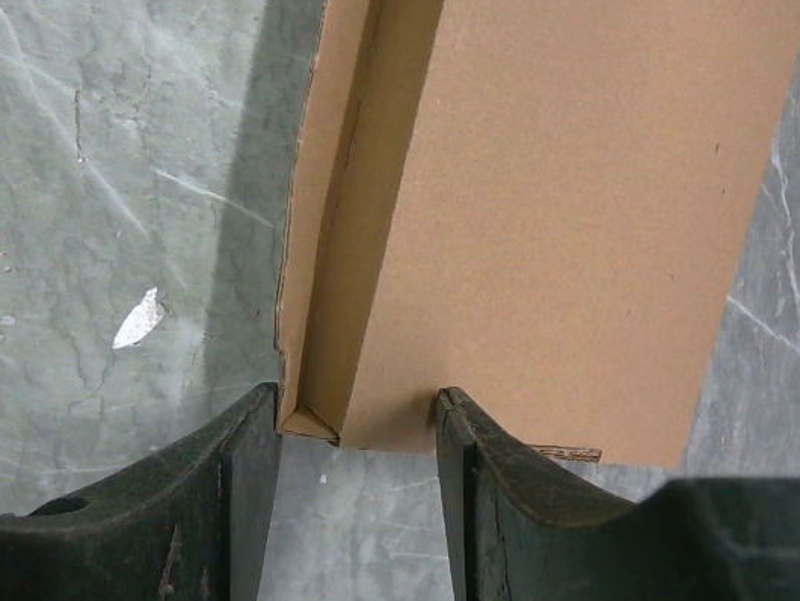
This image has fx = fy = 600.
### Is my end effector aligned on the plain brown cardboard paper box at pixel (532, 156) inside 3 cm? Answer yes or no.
no

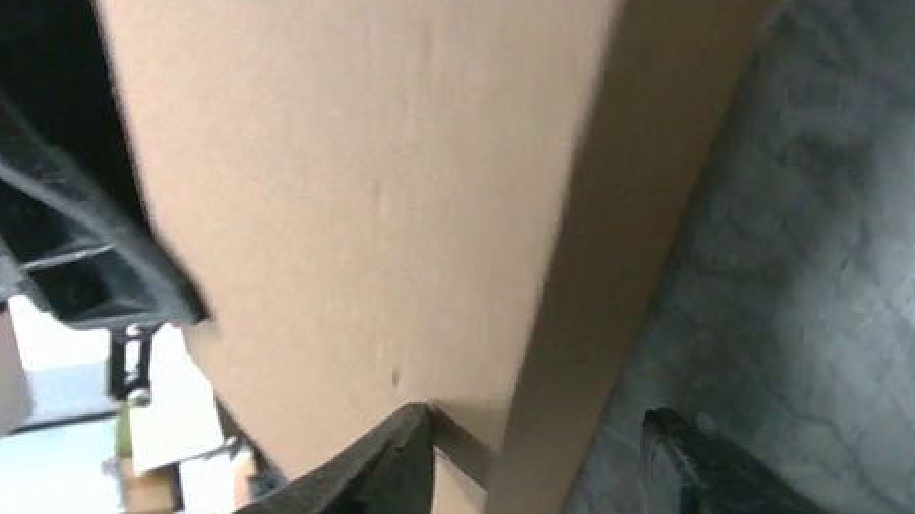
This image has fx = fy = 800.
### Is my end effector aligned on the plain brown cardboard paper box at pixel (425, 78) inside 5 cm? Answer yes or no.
no

